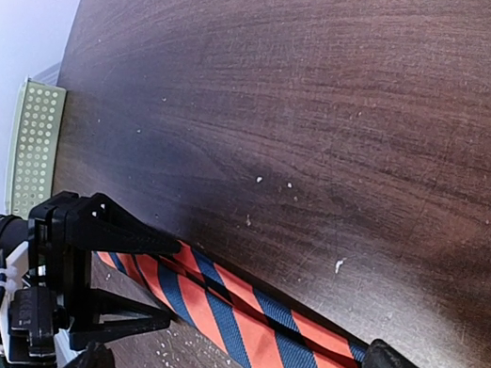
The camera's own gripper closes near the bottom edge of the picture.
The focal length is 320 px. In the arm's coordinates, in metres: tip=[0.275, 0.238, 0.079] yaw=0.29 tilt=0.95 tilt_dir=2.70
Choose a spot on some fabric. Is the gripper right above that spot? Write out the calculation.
Fabric: pixel (306, 361)
Spot straight below the gripper: (339, 321)
Gap right in the picture ≈ -0.012 m
Gap up in the picture ≈ -0.020 m
Picture right, in the arm's axes = (cos(yaw), sin(yaw)) = (cos(0.29), sin(0.29)) = (0.958, 0.286)
Picture up, in the arm's axes = (-sin(yaw), cos(yaw)) = (-0.286, 0.958)
Move = gap right · picture right + gap up · picture up = -0.012 · (0.958, 0.286) + (-0.020) · (-0.286, 0.958) = (-0.006, -0.023) m
New position = tip + move = (0.275, 0.238) + (-0.006, -0.023) = (0.269, 0.215) m
Distance to move = √((-0.006)² + (-0.023)²) = 0.024 m
Lined up (within 0.02 m)? 0.024 ≥ 0.02, so no
